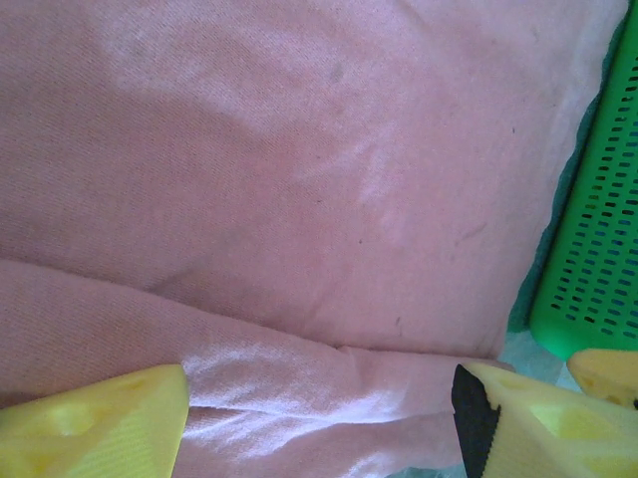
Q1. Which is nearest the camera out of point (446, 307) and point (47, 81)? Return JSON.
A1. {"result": "point (47, 81)"}

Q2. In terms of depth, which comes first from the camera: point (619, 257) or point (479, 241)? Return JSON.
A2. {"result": "point (479, 241)"}

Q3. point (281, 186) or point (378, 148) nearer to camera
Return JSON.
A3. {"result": "point (281, 186)"}

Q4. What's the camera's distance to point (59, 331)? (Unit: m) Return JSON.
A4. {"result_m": 0.090}

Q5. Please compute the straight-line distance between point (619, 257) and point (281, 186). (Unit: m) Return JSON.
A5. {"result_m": 0.268}

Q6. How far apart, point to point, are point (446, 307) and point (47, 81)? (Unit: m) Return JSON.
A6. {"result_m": 0.205}

